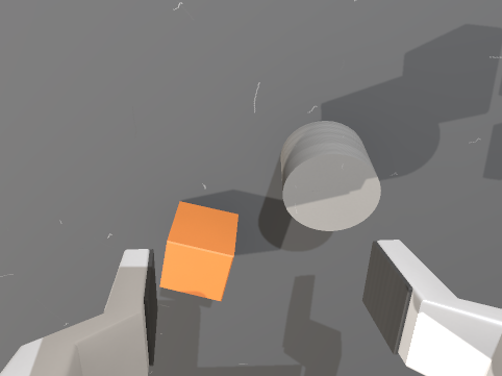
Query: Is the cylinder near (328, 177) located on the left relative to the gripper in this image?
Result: no
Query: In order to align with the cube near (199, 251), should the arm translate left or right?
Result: left
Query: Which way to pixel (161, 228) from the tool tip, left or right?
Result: left
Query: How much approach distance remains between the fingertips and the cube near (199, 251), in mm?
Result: 37 mm
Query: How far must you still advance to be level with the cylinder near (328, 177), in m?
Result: 0.025 m
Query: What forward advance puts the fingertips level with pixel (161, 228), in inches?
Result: 2.8 in
